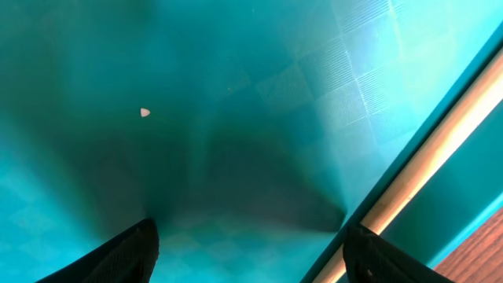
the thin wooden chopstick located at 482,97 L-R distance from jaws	right by 64 millimeters
